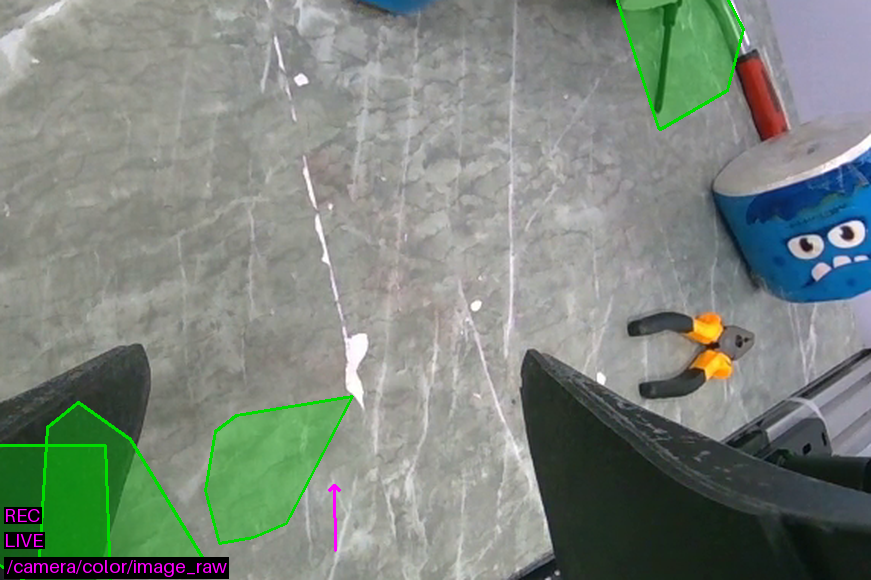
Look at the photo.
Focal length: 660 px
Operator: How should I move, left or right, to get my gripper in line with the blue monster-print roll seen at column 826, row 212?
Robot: right
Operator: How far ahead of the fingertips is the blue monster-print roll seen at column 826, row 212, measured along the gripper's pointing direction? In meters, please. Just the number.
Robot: 0.243
